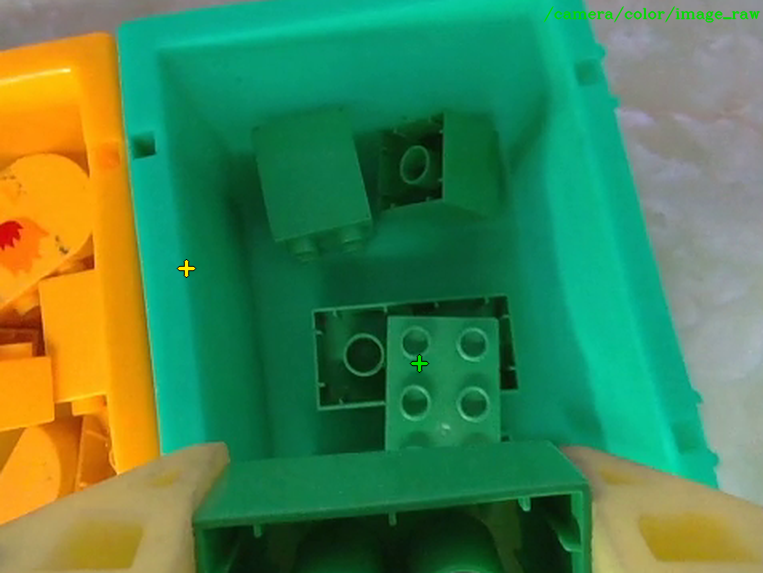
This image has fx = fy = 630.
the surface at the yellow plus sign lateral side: left
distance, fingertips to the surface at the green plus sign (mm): 82
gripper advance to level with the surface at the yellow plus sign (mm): 63
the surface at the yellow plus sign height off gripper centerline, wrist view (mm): up: 3
